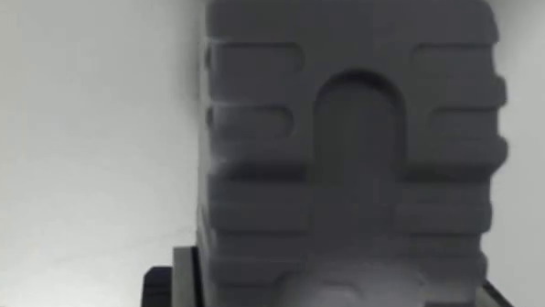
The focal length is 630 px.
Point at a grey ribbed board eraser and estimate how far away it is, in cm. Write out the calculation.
Location: (354, 90)
Edge pixels: (199, 204), (490, 212)
Size in pixels = sqrt((490 - 199)^2 + (212 - 204)^2) = 291 px
Real size: about 5.8 cm
Depth = focal length * real size / size in pixels = 630 * 5.8 / 291 = 12.6 cm
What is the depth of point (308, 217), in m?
0.12
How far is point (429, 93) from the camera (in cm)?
12.0
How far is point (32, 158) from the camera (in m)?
0.19
